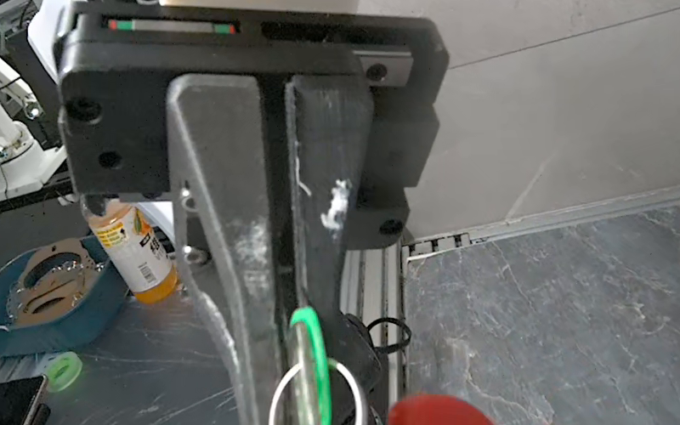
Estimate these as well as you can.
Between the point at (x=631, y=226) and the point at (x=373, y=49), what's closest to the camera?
The point at (x=373, y=49).
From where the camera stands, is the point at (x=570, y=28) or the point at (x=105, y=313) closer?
The point at (x=570, y=28).
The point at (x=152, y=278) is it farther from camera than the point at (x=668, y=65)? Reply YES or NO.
YES.
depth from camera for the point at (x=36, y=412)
Roughly 684mm.
